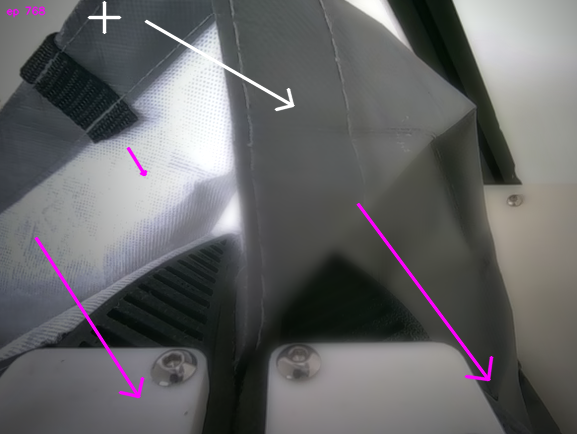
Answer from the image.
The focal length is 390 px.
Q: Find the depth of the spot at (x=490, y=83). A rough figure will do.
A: 29 cm
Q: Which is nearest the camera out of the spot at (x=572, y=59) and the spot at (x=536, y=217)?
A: The spot at (x=572, y=59)
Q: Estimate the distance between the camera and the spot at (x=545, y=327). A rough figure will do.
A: 32 cm
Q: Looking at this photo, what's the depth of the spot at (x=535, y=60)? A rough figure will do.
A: 26 cm
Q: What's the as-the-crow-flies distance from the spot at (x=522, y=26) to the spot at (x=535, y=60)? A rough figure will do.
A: 3 cm
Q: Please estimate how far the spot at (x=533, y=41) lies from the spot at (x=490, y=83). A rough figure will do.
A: 4 cm
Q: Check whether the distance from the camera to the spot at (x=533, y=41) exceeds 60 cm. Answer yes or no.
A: No
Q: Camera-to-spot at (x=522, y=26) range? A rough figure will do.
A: 25 cm
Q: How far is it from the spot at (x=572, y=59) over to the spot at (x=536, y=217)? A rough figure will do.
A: 16 cm
